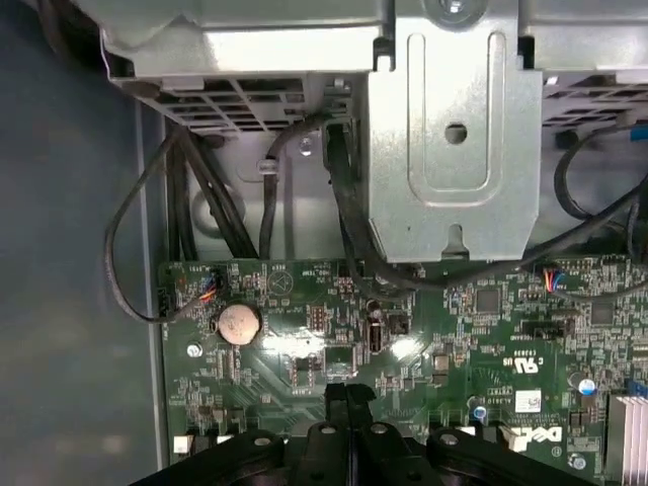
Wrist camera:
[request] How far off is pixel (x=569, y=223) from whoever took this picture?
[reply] Approximately 206 mm
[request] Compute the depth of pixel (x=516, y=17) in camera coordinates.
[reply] Approximately 108 mm
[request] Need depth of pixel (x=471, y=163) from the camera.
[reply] Approximately 111 mm
